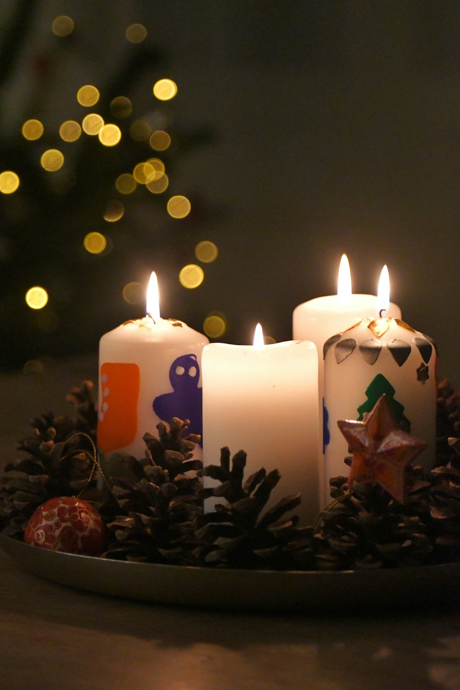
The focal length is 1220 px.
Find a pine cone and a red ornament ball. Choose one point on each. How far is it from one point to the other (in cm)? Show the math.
Pine cone: pixel (156, 499), depth ≈ 66.8 cm
Red ornament ball: pixel (67, 526), depth ≈ 68.3 cm
Offset in the image plane ≈ 5.3 cm
Depth offset = 68.3 - 66.8 = 1.5 cm
Distance = √(offset in the image plane² + depth offset²) = √(5.3² + 1.5²) = 5.5 cm
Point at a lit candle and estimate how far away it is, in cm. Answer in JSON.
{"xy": [330, 324], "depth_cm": 78.1}
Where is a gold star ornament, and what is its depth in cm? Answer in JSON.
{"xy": [380, 450], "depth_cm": 62.7}
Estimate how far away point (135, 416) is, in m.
0.756
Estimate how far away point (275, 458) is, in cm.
67.4
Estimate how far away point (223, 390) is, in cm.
67.9
